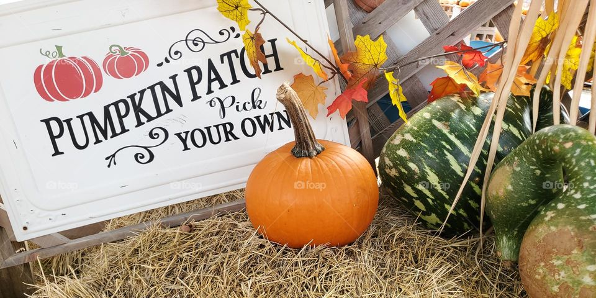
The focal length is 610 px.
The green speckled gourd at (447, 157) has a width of 19.7 cm.
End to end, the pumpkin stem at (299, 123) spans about 12.3 cm.
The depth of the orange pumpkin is 93.7 cm.
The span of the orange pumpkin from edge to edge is 20.3 cm.
